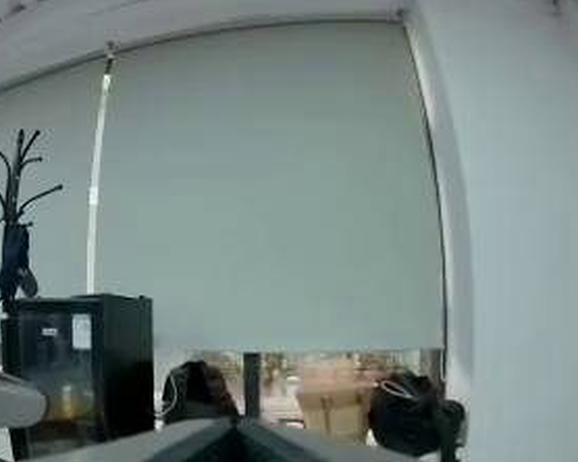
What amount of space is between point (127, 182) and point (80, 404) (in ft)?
3.726

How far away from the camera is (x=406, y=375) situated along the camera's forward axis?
133.0cm

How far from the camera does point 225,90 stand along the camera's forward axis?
5.300 ft

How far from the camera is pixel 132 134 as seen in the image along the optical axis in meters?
1.577

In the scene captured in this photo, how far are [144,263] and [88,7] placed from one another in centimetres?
159.5

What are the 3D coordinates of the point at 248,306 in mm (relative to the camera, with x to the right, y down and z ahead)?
(-183, 350, 1409)

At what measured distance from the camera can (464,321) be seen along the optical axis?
4.144ft

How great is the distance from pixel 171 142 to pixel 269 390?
1.362 m

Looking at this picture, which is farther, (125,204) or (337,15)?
(337,15)

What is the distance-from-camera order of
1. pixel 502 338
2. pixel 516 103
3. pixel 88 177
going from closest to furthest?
pixel 502 338, pixel 516 103, pixel 88 177

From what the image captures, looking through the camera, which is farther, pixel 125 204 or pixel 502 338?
pixel 125 204

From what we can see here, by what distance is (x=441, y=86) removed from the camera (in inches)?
55.39

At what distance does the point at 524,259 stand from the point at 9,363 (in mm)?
2076

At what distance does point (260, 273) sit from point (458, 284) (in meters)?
0.892

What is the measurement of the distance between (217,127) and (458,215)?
122.5 cm

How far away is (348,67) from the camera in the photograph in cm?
163.7

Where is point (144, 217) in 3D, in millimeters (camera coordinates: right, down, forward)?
(-729, -78, 1489)

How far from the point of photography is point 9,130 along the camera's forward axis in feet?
5.350

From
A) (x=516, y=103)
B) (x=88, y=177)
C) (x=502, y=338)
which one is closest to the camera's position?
(x=502, y=338)

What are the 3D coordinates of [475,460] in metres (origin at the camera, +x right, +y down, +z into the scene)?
(0.841, 0.956, 1.079)

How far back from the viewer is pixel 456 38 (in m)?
1.429

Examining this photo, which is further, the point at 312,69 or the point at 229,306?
the point at 312,69

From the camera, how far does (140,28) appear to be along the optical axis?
1.649m
